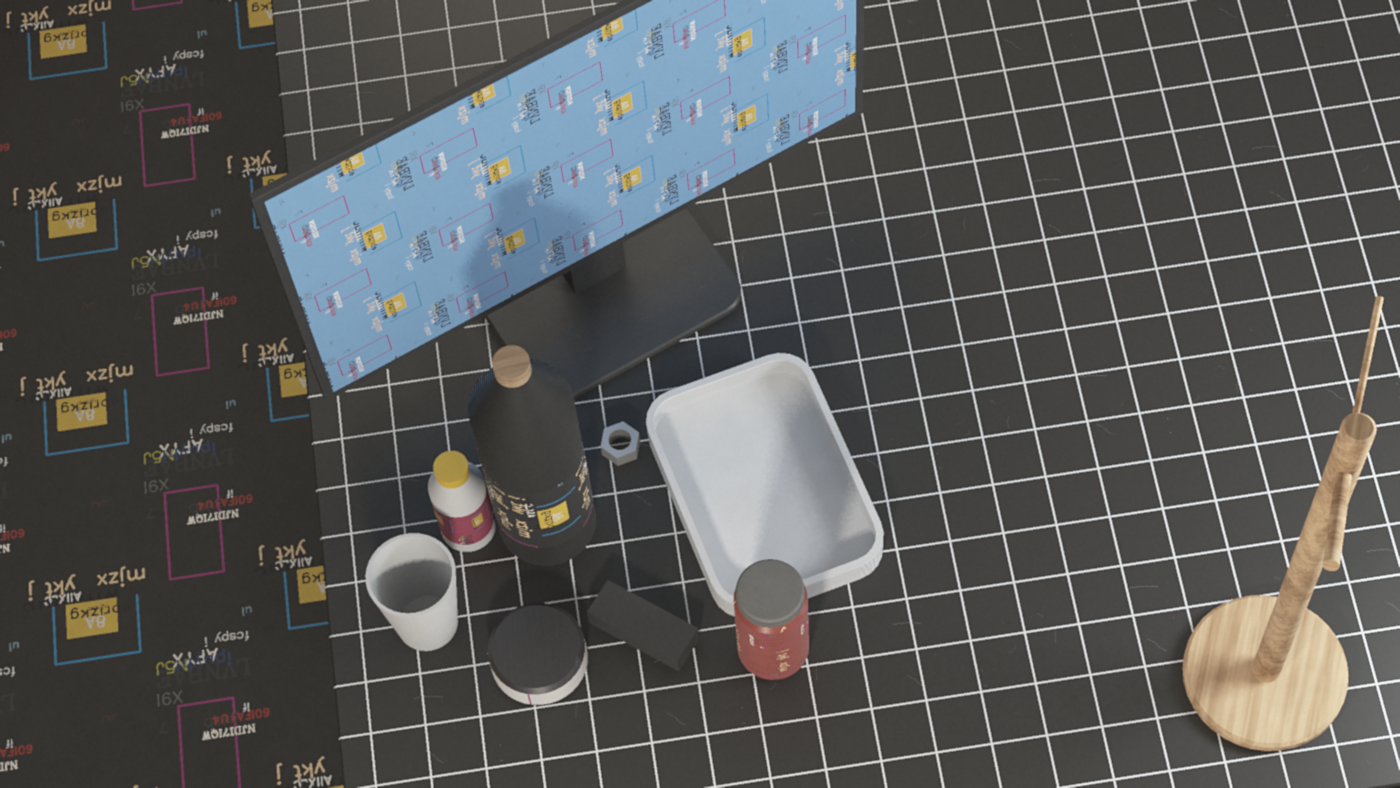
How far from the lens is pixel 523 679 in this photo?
2375mm

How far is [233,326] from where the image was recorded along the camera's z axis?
3560mm

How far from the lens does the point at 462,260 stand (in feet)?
7.847

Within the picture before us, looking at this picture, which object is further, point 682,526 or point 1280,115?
point 1280,115

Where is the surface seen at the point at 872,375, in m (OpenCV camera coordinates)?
(0.158, -0.017, 2.531)

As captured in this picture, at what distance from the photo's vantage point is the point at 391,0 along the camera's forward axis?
274.3 cm

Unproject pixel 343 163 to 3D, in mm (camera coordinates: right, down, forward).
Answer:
(-281, -182, 2174)

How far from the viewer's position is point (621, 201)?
8.068 ft

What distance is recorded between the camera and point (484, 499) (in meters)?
2.410

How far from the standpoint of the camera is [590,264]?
2542mm

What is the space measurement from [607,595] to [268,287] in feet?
4.269

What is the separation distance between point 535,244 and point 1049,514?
0.517 m

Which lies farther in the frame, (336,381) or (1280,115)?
(1280,115)

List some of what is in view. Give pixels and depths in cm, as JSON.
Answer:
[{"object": "bottle", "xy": [533, 458], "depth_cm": 226.3}]

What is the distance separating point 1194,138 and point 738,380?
50.7cm

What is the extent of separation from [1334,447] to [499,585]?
0.804m

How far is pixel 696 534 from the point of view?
7.986ft
